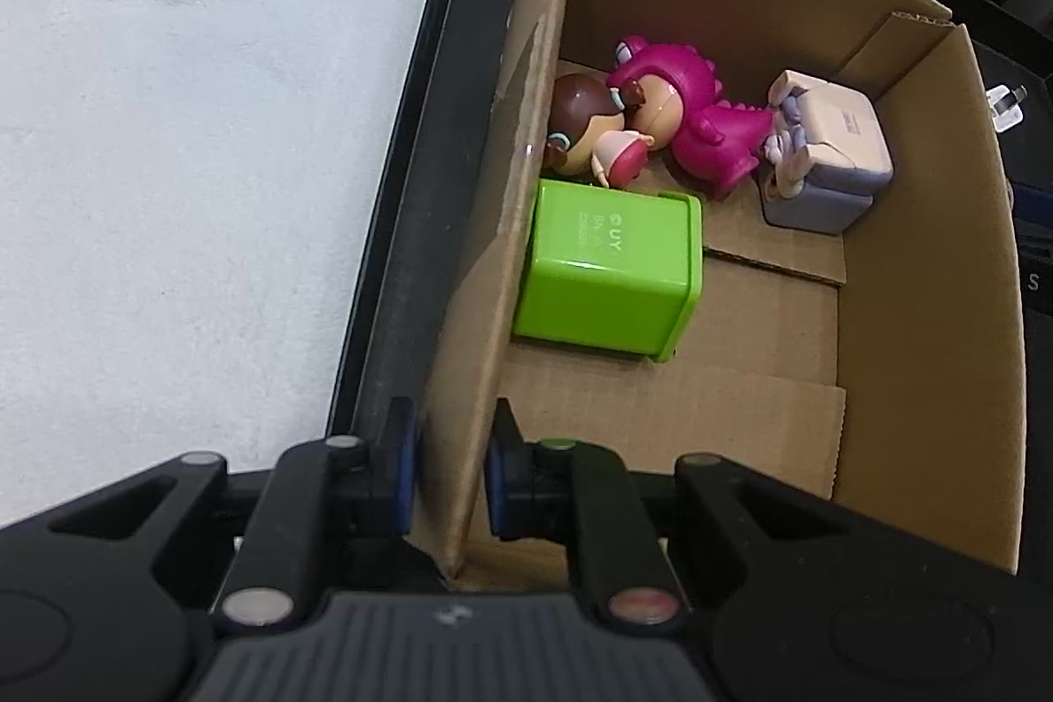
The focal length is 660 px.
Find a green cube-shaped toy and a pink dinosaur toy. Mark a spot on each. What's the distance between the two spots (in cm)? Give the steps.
Green cube-shaped toy: pixel (615, 262), depth ~ 18.0 cm
Pink dinosaur toy: pixel (713, 138), depth ~ 21.6 cm
Difference across the image ~ 6.4 cm
Depth difference = 21.6 - 18.0 = 3.6 cm
Total distance = sqrt(difference across the image**2 + depth difference**2) = sqrt(6.4**2 + 3.6**2) = 7.3 cm
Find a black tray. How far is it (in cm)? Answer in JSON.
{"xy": [442, 119], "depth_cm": 25.5}
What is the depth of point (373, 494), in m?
0.10
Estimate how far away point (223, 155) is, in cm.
24.6
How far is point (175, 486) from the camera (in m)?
0.09
